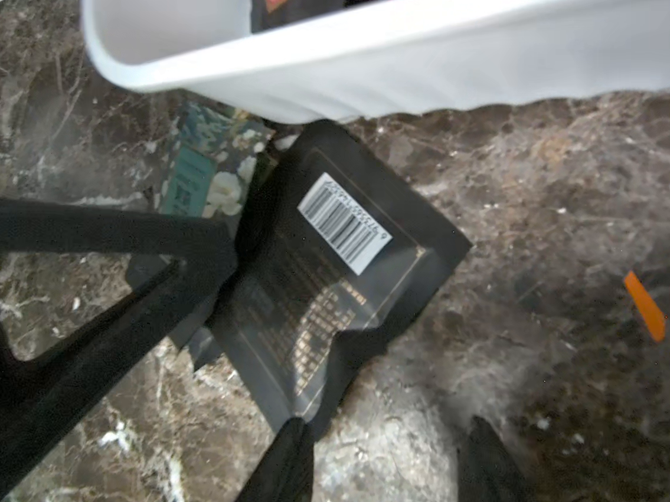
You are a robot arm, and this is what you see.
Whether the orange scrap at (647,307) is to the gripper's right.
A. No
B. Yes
B
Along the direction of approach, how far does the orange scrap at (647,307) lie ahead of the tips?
1.3 centimeters
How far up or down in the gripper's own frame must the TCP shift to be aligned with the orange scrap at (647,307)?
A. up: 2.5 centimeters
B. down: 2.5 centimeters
A
